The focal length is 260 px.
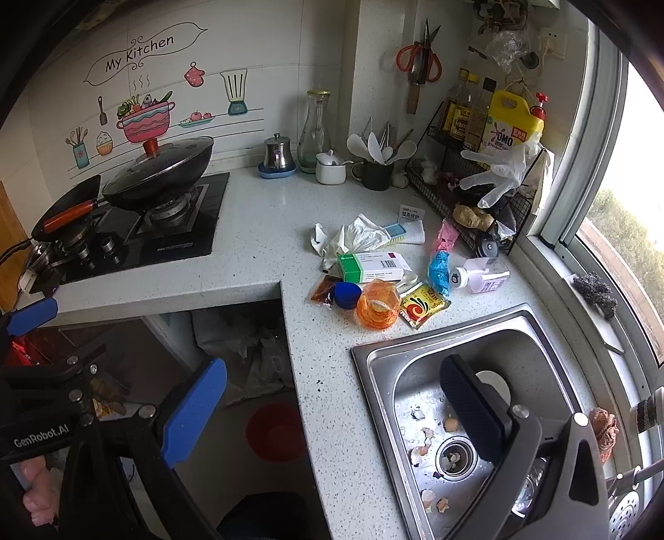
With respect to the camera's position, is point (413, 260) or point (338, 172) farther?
point (338, 172)

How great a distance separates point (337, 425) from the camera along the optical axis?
0.272m

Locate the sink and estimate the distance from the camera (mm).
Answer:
(535,332), 380 mm

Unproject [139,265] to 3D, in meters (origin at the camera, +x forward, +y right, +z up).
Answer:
(0.424, -0.416, 0.035)

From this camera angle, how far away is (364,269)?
1.368 feet

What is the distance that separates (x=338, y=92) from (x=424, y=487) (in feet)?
3.480

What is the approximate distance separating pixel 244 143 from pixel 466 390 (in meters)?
0.878

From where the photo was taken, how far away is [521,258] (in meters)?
0.490

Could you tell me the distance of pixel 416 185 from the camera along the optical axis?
26.77 inches

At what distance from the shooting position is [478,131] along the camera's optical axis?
1.483ft

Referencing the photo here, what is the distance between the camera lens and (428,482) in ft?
1.150

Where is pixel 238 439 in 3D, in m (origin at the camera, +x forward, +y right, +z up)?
(0.857, -0.397, -0.657)

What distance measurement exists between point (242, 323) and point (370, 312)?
0.512 m

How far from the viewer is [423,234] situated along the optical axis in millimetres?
515

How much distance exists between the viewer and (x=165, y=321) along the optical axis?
549 millimetres

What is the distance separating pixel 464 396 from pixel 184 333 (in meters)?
0.772

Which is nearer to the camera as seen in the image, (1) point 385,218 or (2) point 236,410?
(1) point 385,218

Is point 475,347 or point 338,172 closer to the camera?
point 475,347
